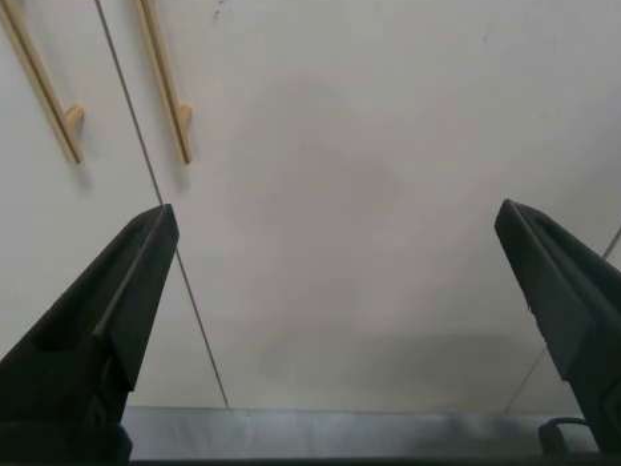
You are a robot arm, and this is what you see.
Question: Point (387, 33): less than 140mm from camera?
(a) No
(b) Yes
Answer: a

Question: How much further away from here is point (24, 261) than point (255, 117)?
(a) 296mm
(b) 110mm
(c) 180mm
Answer: b

Question: Which one's further back, point (460, 425) or point (407, 113)?
(a) point (407, 113)
(b) point (460, 425)
Answer: b

Question: Let me know the depth of point (185, 115).
(a) 482mm
(b) 758mm
(c) 306mm
Answer: c

Question: Report the depth value at point (479, 165).
(a) 338mm
(b) 169mm
(c) 239mm
(d) 477mm
Answer: a

Question: How distant is point (407, 113) from point (460, 425)?
(a) 2892mm
(b) 1350mm
(c) 295mm
(d) 631mm
Answer: d

